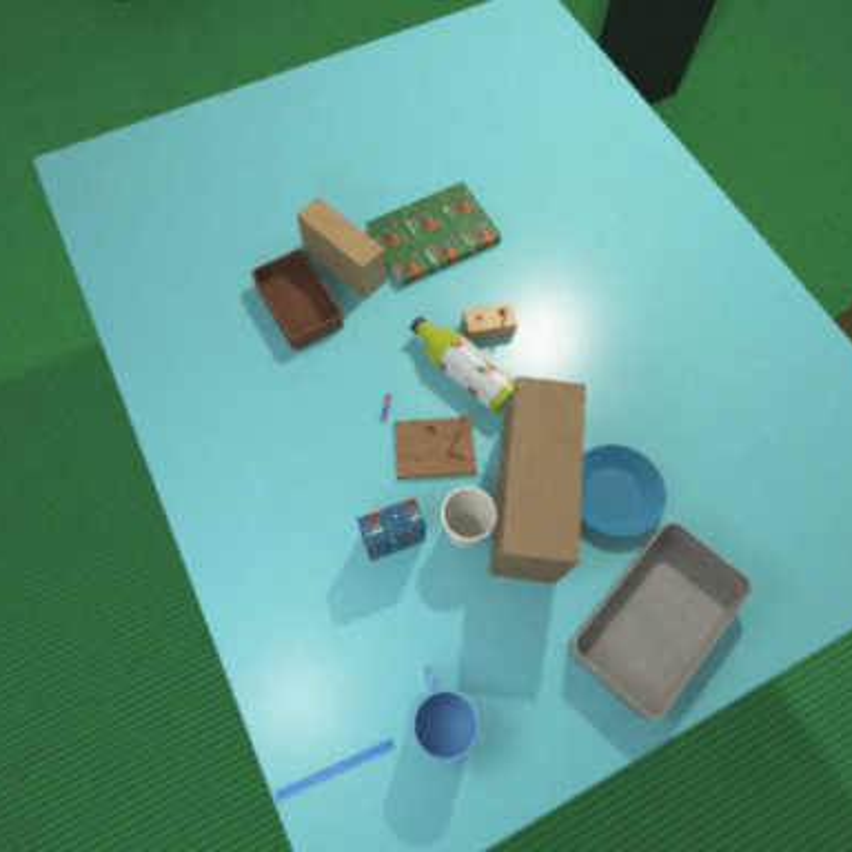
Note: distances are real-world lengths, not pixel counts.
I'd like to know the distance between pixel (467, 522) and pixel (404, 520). 13.5 cm
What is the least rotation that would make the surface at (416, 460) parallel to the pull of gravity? 90°
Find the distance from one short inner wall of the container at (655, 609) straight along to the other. 24.0 cm
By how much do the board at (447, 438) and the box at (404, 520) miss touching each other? 6.0 cm
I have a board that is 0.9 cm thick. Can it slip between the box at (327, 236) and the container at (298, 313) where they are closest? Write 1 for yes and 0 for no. 1
